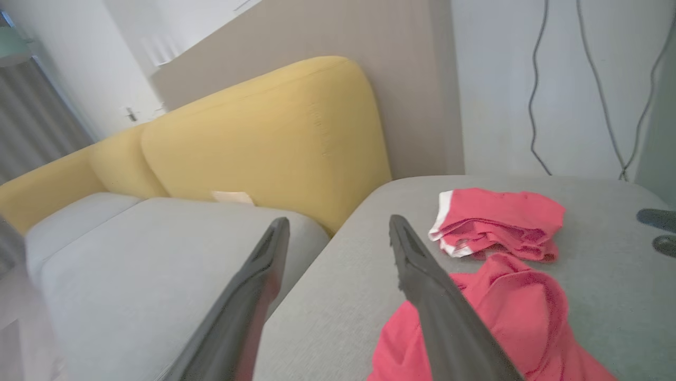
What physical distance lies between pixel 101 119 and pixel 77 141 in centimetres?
75.0

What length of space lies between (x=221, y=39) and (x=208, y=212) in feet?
2.212

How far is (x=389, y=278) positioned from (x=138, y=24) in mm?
1844

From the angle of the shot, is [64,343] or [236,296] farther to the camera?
[64,343]

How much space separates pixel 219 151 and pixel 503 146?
3.241ft

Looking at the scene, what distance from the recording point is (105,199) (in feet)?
5.195

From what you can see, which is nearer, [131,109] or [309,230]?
[309,230]

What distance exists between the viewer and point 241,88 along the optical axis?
0.739 m

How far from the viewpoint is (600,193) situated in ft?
1.327

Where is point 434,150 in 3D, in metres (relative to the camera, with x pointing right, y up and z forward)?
(0.294, 0.158, 0.789)

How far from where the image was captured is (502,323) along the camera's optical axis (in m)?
0.200

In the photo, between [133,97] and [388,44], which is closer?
[388,44]

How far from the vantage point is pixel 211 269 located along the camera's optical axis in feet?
1.816

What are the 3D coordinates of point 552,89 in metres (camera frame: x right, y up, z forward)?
(0.656, 0.344, 0.764)

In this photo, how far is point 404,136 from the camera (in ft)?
2.659

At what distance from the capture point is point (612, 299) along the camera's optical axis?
257 millimetres

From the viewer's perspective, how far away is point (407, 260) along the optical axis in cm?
8.0
